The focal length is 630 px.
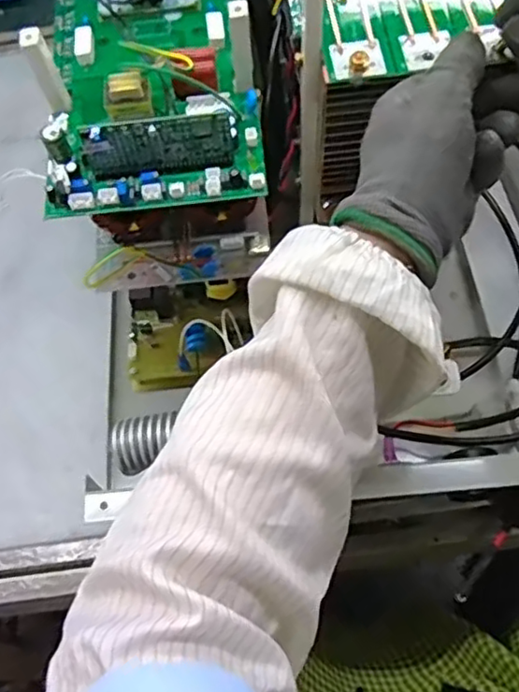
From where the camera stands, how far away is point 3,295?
61.3 cm

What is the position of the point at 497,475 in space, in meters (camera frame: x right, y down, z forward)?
(0.159, 0.086, 0.423)

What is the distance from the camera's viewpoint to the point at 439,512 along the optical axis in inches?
19.68

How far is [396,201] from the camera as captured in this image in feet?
0.994

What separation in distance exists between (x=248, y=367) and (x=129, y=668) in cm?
13.0

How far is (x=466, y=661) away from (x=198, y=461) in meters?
0.496

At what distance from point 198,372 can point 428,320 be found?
26.0 cm

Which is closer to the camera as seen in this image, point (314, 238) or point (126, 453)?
point (314, 238)

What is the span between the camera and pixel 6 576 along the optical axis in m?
0.489

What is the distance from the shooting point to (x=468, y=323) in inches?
21.40

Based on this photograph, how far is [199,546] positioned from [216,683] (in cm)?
4.8

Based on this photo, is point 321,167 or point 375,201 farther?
point 321,167

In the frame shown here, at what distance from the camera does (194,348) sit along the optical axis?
0.515 m

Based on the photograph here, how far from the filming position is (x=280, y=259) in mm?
305

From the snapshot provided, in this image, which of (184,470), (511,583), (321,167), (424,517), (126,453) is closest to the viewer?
(184,470)

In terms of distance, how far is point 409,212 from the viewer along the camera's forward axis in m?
0.304

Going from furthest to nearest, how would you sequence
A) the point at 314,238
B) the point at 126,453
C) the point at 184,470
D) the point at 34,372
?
the point at 34,372 > the point at 126,453 > the point at 314,238 > the point at 184,470

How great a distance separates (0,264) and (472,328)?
461mm

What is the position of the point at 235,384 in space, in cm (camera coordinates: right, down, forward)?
(-1.1, 1.8, 28.9)

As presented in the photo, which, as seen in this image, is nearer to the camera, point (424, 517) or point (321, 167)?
point (321, 167)

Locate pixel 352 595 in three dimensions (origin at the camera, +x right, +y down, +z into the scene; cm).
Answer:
(12.7, 34.1, 86.9)

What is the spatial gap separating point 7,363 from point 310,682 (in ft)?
1.340

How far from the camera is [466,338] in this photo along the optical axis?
0.535 metres
